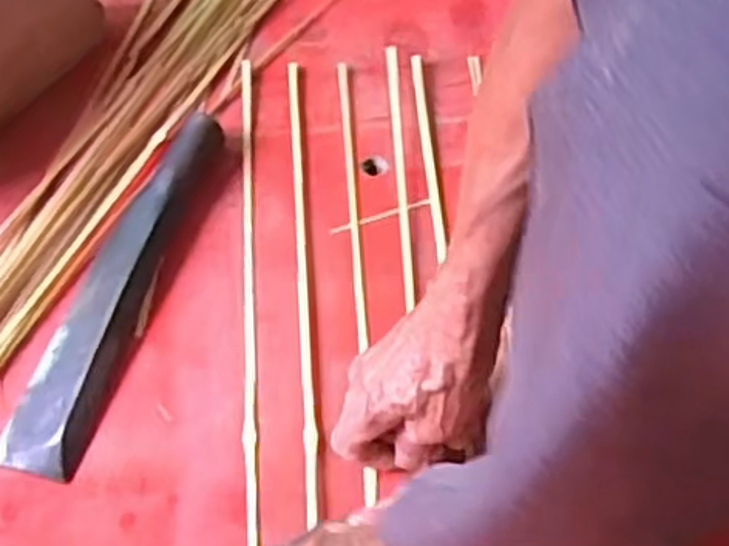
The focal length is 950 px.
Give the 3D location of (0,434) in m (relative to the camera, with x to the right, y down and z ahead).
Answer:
(-0.229, 0.101, 0.591)

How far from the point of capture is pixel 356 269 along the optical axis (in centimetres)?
66.5

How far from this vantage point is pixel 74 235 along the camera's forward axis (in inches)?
26.10

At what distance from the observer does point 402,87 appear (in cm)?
74.5

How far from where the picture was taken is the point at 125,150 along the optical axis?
701 mm

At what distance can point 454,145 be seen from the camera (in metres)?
0.723

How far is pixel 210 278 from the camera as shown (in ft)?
2.151

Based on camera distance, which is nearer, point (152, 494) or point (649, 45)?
point (649, 45)

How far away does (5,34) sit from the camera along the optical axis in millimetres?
651

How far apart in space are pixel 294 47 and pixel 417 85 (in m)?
0.106

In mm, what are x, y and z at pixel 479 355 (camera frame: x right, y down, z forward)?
(60, 43, 503)

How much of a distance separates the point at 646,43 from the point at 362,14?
0.679 metres

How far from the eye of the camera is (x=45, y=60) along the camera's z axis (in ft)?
2.283

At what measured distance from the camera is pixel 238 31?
75.3cm

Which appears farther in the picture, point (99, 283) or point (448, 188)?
point (448, 188)

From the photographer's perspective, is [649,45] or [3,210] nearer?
[649,45]

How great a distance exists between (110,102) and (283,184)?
150 millimetres

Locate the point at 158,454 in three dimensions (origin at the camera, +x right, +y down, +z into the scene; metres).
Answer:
(-0.130, 0.114, 0.594)

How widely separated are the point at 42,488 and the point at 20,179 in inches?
9.37

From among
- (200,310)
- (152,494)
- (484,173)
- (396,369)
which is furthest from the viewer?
(200,310)

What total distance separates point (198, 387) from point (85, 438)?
0.254ft

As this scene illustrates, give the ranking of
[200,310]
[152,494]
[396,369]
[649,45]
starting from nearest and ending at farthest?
[649,45]
[396,369]
[152,494]
[200,310]

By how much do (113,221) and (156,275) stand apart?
2.09 inches
